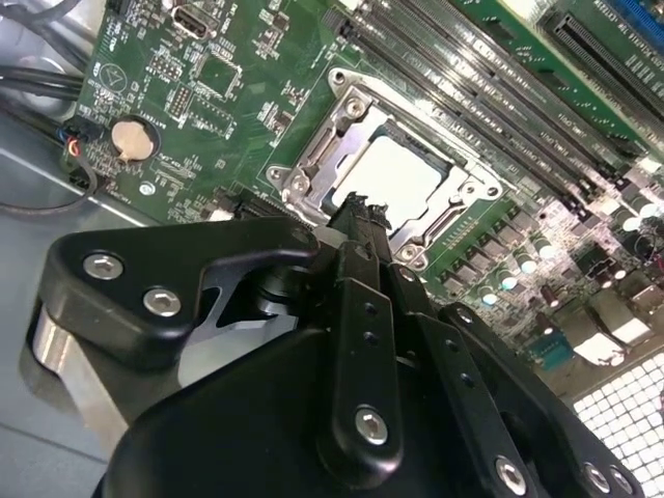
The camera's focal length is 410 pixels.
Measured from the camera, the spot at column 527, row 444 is 8.9 cm away.
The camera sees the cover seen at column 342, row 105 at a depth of 18.1 cm.
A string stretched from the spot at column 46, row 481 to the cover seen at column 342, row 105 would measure 17.0 cm.
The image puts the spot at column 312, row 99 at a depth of 18.6 cm.
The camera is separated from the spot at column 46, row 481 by 11.9 cm.
